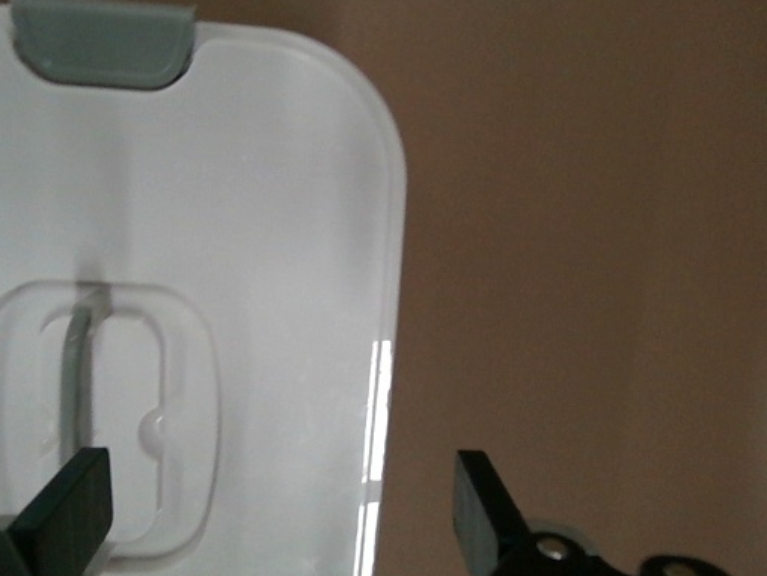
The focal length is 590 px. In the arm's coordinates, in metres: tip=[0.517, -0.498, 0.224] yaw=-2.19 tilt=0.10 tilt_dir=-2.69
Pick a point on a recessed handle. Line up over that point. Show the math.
Recessed handle: at (82, 361)
Where the gripper would land: (278, 387)
Offset right in the image ~ -0.076 m
Offset up in the image ~ 0.016 m
Image right, in the arm's axes = (cos(yaw), sin(yaw)) = (cos(-2.19), sin(-2.19)) = (-0.580, -0.814)
Image up, in the arm's axes = (-sin(yaw), cos(yaw)) = (0.814, -0.580)
Move = offset right * image right + offset up * image up = -0.076 * (-0.580, -0.814) + 0.016 * (0.814, -0.580) = (0.057, 0.053) m
New position = tip + move = (0.517, -0.498) + (0.057, 0.053) = (0.574, -0.445) m
Length of the move = sqrt(0.057**2 + 0.053**2) = 0.078 m
Lined up to begin with (within 0.02 m)? 0.078 >= 0.02, so no
